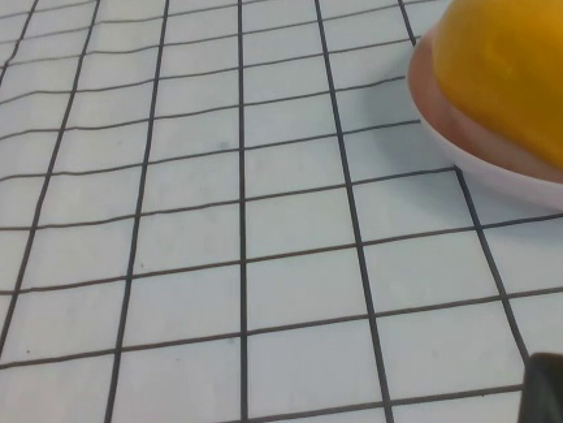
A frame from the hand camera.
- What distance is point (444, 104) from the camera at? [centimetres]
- Close to 35.6 centimetres.
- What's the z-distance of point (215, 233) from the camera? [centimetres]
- 33.4 centimetres.
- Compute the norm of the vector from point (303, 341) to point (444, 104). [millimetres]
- 137 millimetres or so.
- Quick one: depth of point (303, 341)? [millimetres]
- Point (303, 341) sits about 281 millimetres away.
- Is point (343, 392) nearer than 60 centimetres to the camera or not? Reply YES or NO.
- YES
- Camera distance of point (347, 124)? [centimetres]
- Roughly 38.1 centimetres from the viewpoint.
